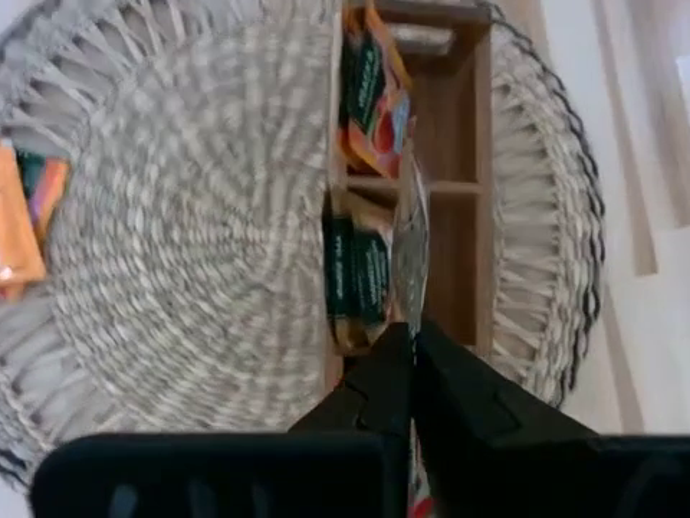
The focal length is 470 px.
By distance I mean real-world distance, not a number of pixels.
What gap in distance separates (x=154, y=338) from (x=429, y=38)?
0.674 ft

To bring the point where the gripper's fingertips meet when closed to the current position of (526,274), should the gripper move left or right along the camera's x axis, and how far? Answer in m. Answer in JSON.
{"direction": "right", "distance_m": 0.090}

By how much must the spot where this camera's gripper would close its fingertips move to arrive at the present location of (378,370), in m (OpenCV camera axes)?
(-0.010, -0.001, -0.030)

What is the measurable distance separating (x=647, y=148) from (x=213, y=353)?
28.7 centimetres

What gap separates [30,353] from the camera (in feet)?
0.798

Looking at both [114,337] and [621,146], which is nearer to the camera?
[114,337]

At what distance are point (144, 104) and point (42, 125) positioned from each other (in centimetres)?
5.2

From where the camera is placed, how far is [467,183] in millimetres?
218

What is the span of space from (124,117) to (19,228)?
0.076m

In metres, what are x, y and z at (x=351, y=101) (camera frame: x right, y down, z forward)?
(0.003, -0.066, 0.196)

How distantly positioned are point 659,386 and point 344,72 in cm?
25.5

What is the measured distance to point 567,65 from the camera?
0.920 ft

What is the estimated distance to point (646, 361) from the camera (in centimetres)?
26.8

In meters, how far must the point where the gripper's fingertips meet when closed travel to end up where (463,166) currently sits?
0.140

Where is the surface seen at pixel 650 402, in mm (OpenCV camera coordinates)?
(183, 86, 266)

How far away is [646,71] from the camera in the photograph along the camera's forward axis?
0.285 metres

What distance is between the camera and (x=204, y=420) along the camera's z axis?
0.245 meters

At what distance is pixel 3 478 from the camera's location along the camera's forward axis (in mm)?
238

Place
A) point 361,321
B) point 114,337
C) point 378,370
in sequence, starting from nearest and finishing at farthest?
point 378,370 → point 361,321 → point 114,337

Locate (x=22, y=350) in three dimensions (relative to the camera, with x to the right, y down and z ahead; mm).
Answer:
(-163, 46, 243)

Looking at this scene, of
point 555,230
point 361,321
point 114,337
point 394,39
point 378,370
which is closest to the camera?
point 378,370

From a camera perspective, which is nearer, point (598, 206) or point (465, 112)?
point (465, 112)

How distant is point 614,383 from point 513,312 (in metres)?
0.076

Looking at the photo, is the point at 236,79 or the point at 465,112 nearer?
the point at 465,112

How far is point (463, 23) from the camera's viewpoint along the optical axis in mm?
214

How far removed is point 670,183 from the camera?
0.918 feet

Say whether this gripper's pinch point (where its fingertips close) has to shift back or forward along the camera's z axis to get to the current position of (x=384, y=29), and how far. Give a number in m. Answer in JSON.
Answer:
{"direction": "forward", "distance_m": 0.096}
